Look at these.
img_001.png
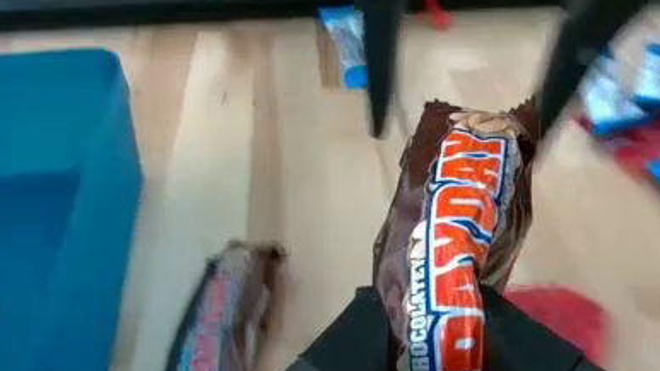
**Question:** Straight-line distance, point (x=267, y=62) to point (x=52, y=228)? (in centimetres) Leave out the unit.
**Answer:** 17.7

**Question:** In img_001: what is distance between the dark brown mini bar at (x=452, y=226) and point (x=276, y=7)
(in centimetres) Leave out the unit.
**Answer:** 37.0

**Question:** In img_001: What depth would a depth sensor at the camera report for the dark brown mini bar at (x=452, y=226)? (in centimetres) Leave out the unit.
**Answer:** 9.0

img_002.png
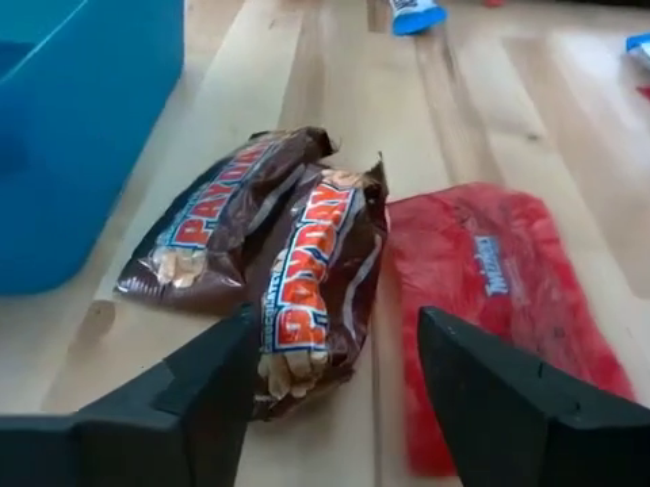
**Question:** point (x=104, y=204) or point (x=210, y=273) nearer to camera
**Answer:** point (x=210, y=273)

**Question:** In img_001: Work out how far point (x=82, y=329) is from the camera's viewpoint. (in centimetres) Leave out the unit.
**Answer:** 19.5

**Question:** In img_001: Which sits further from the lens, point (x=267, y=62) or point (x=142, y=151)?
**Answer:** point (x=267, y=62)

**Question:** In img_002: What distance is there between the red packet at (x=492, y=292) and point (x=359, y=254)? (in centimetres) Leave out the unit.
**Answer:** 4.3

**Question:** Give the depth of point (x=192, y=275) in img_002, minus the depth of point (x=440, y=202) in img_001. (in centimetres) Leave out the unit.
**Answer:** 3.1

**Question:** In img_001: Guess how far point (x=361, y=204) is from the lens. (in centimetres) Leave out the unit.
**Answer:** 28.8

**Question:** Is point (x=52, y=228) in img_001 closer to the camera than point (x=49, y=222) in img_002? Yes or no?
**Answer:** No

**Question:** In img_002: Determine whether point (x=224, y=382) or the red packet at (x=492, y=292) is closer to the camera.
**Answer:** point (x=224, y=382)

